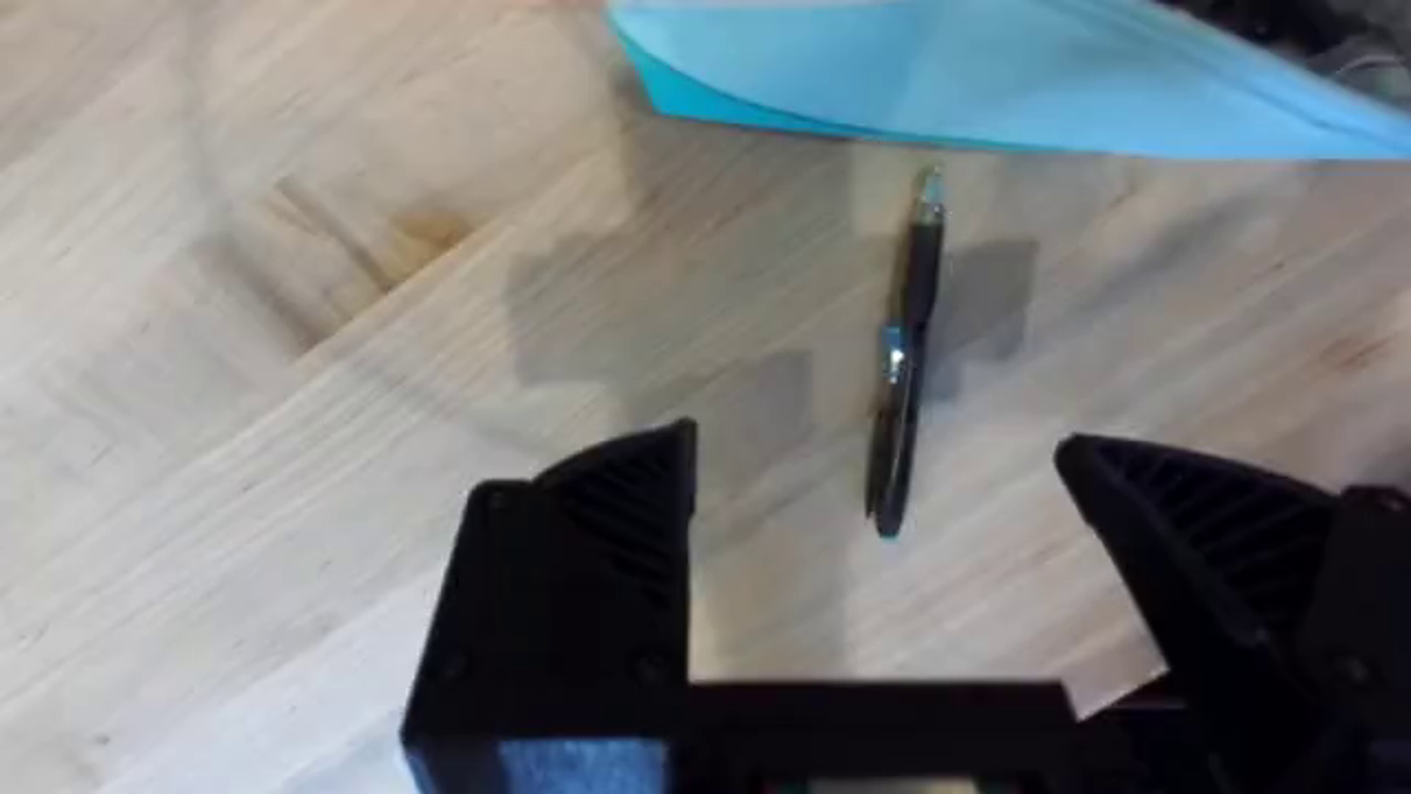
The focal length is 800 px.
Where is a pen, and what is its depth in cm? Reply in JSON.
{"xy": [909, 323], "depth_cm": 28.9}
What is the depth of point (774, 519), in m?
0.32
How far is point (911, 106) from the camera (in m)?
0.23
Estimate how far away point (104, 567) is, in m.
0.29
